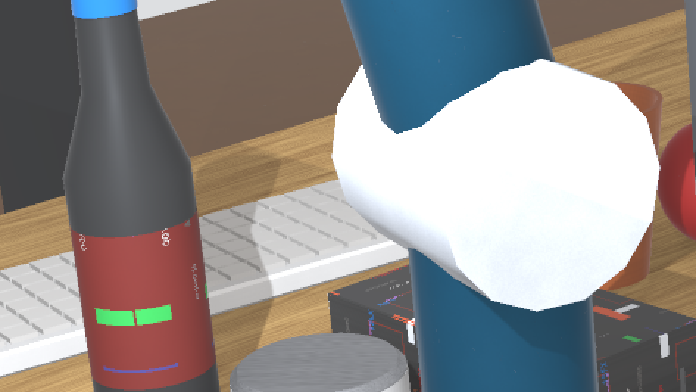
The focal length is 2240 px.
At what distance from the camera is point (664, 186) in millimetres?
1247

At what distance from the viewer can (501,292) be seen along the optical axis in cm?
81.7

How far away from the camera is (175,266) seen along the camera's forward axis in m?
1.030

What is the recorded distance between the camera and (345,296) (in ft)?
3.705

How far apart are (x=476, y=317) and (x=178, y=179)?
0.742ft

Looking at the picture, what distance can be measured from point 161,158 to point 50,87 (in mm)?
1740

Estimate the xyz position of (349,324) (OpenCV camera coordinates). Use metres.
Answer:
(0.001, 0.065, 1.130)

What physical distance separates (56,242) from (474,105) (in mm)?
638

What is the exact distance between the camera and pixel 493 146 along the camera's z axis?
80.1 centimetres

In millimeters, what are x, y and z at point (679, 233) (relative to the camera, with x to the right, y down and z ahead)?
(190, 21, 1292)

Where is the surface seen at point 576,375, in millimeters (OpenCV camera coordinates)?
(87, 68, 860)

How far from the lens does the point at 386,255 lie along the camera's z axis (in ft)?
4.223

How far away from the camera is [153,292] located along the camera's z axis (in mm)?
1027

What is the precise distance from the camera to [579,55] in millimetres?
1698

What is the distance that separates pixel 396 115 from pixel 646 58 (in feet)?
2.851

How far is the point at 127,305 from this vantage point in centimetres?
102.8
